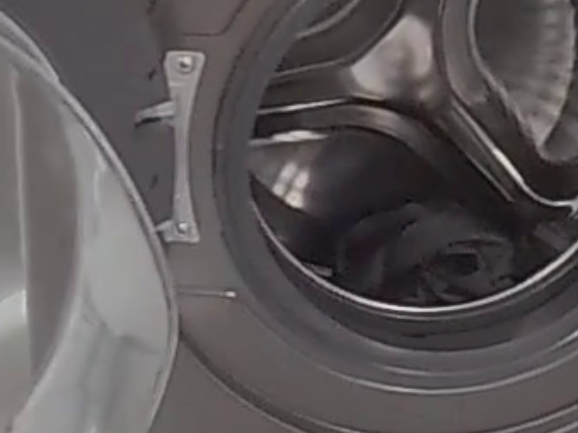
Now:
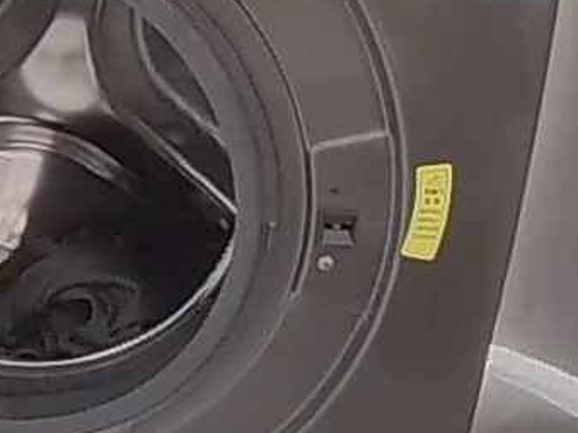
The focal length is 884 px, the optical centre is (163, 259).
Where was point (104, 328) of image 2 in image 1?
[484, 278]
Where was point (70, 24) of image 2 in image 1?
[415, 23]
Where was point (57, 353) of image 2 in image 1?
[439, 300]
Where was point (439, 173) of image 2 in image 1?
out of view
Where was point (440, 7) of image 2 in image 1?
out of view
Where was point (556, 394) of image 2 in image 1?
out of view
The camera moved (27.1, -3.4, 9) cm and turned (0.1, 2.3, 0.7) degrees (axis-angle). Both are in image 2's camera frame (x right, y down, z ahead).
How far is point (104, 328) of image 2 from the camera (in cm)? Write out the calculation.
Match in image 1: (484, 278)
Lens distortion: too large to triangulate
Depth: about 60.7 cm
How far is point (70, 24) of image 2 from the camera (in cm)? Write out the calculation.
Match in image 1: (415, 23)
Lens distortion: too large to triangulate
Depth: about 69.7 cm
